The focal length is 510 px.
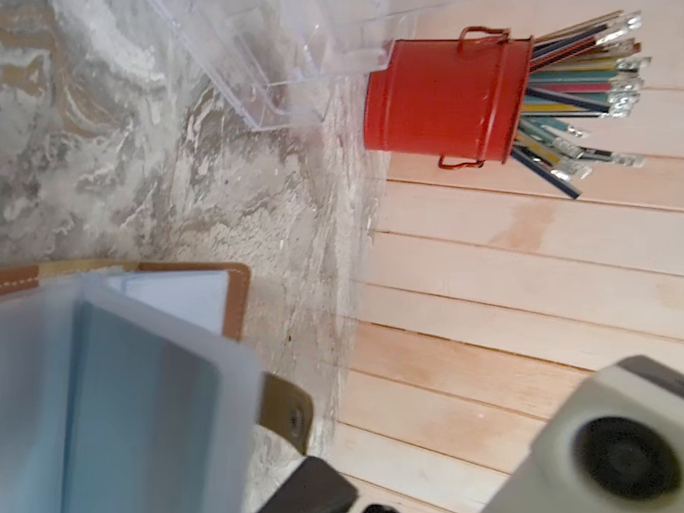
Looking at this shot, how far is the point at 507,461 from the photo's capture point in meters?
0.73

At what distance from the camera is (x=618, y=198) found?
2.391ft

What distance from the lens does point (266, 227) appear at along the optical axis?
0.916 feet

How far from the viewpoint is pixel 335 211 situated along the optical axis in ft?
1.45

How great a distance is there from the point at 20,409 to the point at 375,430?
2.278ft

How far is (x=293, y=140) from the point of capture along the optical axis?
0.980ft

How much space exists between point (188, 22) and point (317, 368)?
352 mm

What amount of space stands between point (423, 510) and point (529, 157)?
472mm

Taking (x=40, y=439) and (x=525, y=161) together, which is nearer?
(x=40, y=439)

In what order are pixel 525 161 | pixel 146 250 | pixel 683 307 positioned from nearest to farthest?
pixel 146 250 < pixel 525 161 < pixel 683 307

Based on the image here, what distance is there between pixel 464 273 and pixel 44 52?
2.223ft

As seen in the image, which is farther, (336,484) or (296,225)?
(296,225)

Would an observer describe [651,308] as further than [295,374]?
Yes

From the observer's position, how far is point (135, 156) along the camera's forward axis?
0.15 m

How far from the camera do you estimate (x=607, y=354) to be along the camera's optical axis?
71.9cm

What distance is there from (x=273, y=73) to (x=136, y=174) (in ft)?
0.38

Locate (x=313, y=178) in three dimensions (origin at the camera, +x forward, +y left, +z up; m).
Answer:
(0.353, 0.022, 0.048)

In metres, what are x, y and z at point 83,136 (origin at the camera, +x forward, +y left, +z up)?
(0.125, 0.068, 0.030)

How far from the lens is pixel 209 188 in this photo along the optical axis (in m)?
0.20

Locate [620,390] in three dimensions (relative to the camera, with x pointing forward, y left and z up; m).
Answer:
(0.152, -0.065, -0.032)

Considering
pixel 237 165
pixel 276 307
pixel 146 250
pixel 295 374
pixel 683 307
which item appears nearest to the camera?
pixel 146 250

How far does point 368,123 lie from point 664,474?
0.38 metres

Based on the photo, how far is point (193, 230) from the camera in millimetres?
196
